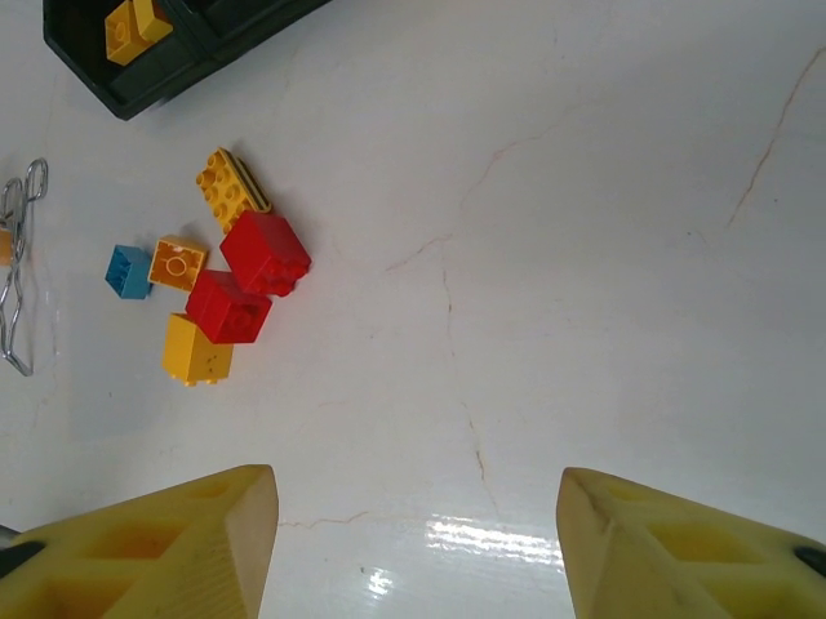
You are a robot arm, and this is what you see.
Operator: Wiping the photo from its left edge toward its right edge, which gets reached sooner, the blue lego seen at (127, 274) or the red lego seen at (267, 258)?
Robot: The blue lego.
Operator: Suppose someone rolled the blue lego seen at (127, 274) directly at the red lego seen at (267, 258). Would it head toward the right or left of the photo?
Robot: Right.
